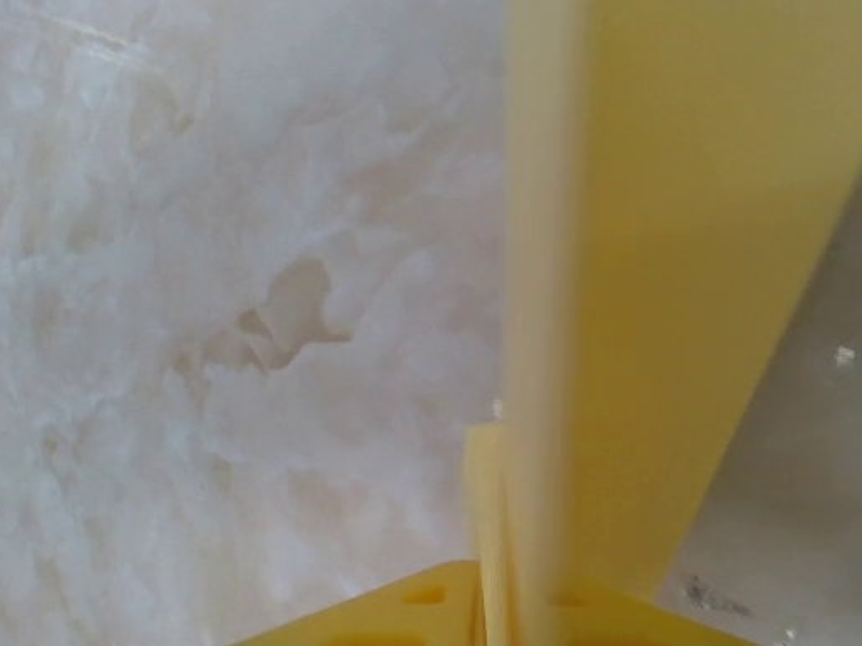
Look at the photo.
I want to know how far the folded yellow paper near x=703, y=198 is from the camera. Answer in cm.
12.0 centimetres
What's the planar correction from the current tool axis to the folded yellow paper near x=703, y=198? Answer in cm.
3.8 centimetres to the right; 4.5 centimetres up
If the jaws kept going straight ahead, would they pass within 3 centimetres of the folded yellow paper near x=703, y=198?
no
